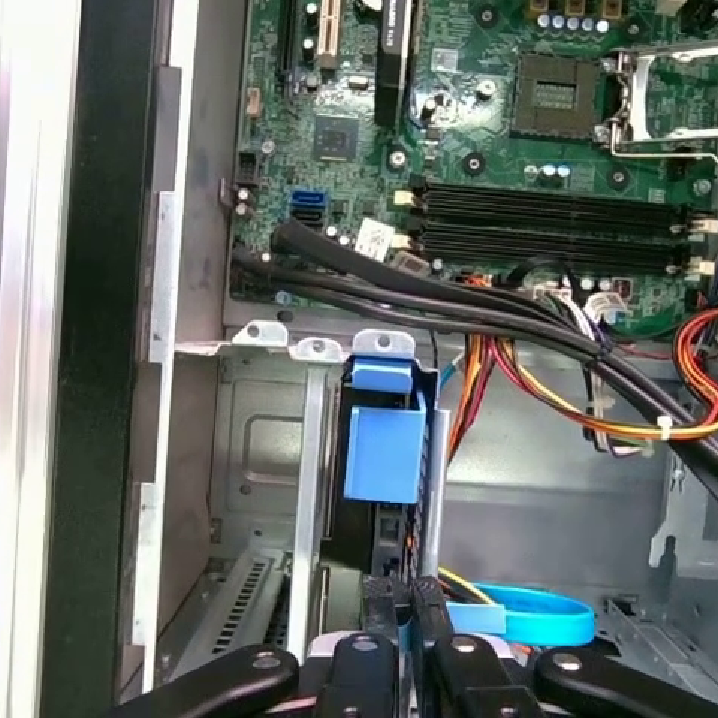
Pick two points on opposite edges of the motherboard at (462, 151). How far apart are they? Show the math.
Physical size ≈ 24.6 cm
Opposite edges: (239, 135), (713, 171)
Size in pixels = √((713 - 239)² + (171 - 135)²) = 475 px
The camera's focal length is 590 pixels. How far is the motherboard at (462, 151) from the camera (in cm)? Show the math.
Distance from the camera = focal length × physical size / size in pixels = 590 × 24.6 / 475 = 30.6 cm
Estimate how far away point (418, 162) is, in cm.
30.3
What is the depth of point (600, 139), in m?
0.301
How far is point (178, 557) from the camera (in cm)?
25.1
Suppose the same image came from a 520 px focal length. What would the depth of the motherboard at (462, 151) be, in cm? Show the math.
Distance from the camera = focal length × physical size / size in pixels = 520 × 24.6 / 475 = 26.9 cm
